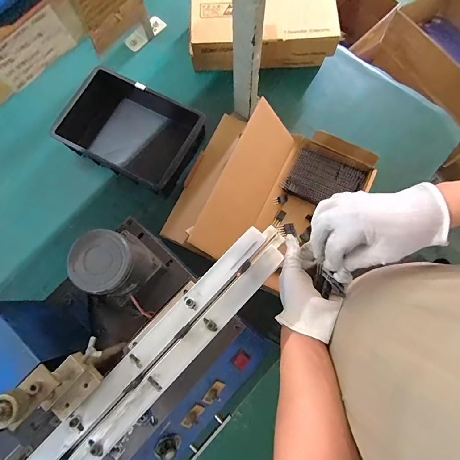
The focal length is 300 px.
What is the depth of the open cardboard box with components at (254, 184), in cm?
65.1
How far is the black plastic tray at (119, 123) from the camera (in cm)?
70.1
